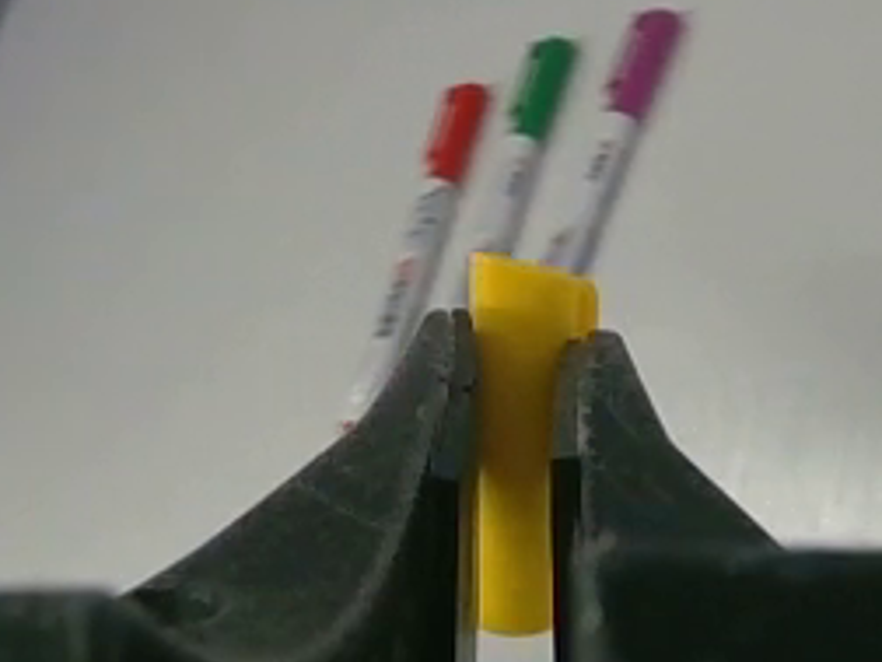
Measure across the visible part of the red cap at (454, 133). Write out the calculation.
Actual size ≈ 3.6 cm
Opposite edges: (440, 176), (470, 86)
Apparent size = √((470 − 440)² + (176 − 86)²) = 95 px
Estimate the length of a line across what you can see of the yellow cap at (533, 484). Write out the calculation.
Actual size ≈ 3.8 cm
Opposite edges: (533, 267), (533, 632)
Apparent size = 632 − 267 = 365 px
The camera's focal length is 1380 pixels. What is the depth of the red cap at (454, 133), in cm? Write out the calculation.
Depth = focal length × actual size / apparent size = 1380 × 3.6 / 95 = 52.3 cm
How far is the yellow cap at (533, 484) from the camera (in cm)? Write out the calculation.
Depth = focal length × actual size / apparent size = 1380 × 3.8 / 365 = 14.4 cm
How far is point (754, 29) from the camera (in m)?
0.446
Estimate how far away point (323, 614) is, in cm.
7.4
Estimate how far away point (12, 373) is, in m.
0.619
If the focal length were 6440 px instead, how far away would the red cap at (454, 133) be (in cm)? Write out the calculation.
Depth = focal length × actual size / apparent size = 6440 × 3.6 / 95 = 244.0 cm
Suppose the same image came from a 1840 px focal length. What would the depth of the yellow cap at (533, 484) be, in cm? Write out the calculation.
Depth = focal length × actual size / apparent size = 1840 × 3.8 / 365 = 19.2 cm
